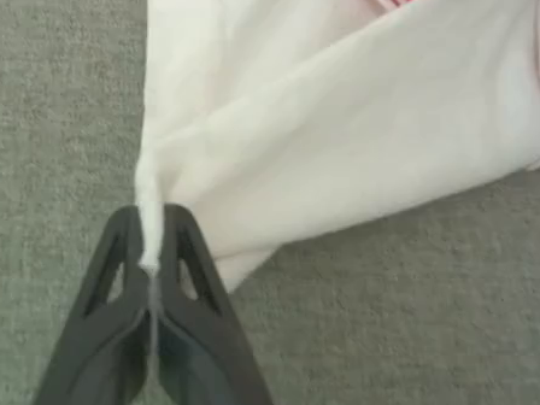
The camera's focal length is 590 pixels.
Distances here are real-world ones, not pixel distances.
The segment joining the point at (146, 54) and the point at (74, 93) has a length of 2 cm.
Looking through the camera, the point at (106, 94) is about 15 cm away.
Of the pair the point at (70, 130) and the point at (70, 373), the one farther out is the point at (70, 130).
Measured from the camera, the point at (18, 146) is 14 cm away.
Looking through the camera, the point at (146, 54) is about 16 cm away.
The camera is separated from the point at (74, 93) by 15 cm.
In camera coordinates, the point at (388, 298) has a depth of 15 cm.
From the point at (106, 94) to the point at (70, 373) it is 10 cm.
